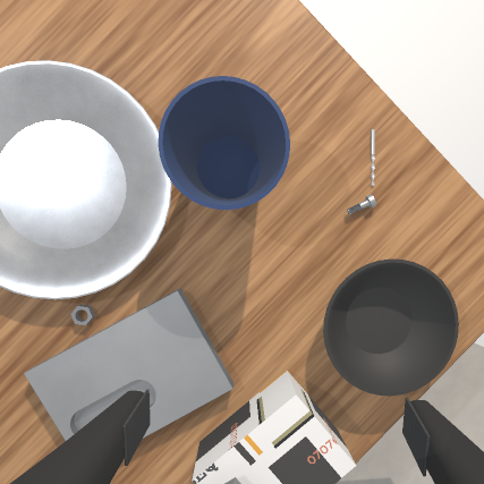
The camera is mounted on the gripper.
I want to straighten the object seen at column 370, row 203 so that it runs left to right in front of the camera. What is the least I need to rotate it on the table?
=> about 26°
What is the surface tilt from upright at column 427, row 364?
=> about 25°
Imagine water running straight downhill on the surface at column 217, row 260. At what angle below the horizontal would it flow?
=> about 0°
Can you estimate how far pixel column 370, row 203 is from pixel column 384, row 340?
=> about 13 centimeters
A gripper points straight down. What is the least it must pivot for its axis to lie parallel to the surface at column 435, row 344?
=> about 31°
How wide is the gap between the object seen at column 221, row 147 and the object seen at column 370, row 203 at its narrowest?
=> about 8 centimeters
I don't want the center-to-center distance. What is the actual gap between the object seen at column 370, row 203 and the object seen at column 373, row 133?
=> about 1 centimeter
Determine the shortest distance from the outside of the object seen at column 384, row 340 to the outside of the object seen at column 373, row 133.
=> about 7 centimeters
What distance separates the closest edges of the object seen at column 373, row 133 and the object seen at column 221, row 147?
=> about 10 centimeters
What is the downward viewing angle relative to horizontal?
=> about 89°
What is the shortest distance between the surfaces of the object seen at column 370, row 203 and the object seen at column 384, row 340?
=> about 5 centimeters
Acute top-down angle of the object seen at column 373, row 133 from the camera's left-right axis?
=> about 89°
